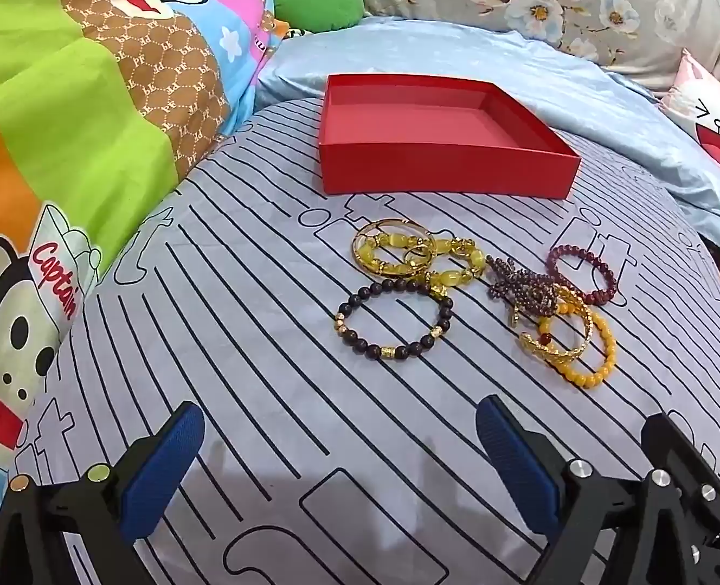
Comparing pixel (x=507, y=400) and pixel (x=560, y=256), the smaller distance from the camera belongs to pixel (x=507, y=400).
Pixel (x=76, y=169) sits 21.1 cm from the camera.
The depth of pixel (x=385, y=397) is 17.0 cm.
Looking at pixel (x=584, y=412) and pixel (x=143, y=111), what sits nearer the lens is pixel (x=584, y=412).
